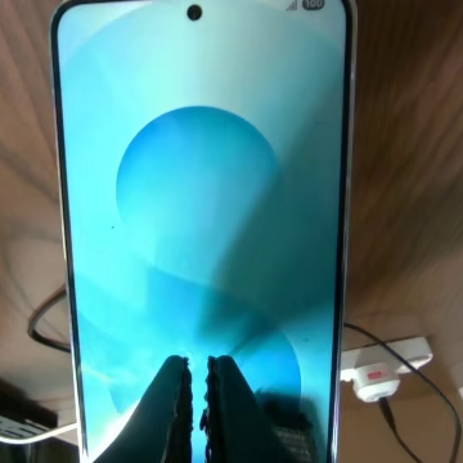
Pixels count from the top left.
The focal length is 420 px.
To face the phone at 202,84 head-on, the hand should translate 0.002 m to the right and 0.061 m up.
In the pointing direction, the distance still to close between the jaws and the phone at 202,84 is 0.028 m.
